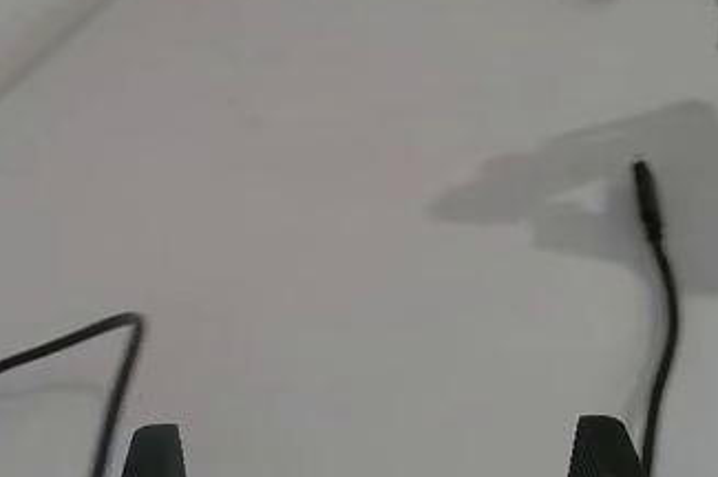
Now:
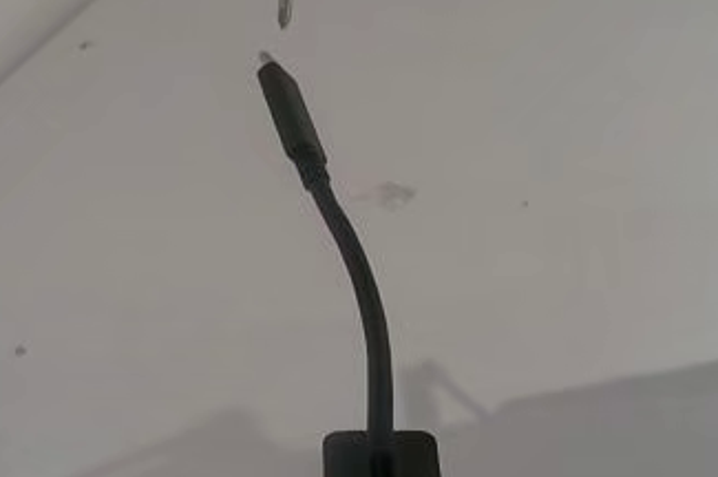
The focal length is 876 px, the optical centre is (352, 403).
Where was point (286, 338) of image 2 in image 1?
[489, 115]
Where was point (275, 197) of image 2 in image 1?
[479, 1]
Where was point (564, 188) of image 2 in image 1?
out of view
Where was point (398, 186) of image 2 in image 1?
out of view
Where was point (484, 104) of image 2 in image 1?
out of view
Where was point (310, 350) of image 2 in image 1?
[512, 123]
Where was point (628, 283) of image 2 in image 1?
out of view
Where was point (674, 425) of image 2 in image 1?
out of view
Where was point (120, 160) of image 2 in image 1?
out of view
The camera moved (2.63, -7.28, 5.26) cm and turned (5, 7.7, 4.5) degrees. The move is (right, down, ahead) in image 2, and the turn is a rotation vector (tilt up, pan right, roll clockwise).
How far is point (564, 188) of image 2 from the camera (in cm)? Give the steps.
Match in image 1: out of view, so can't triangulate
Depth: about 38.9 cm
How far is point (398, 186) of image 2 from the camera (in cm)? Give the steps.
Match in image 1: out of view, so can't triangulate
Depth: about 41.0 cm
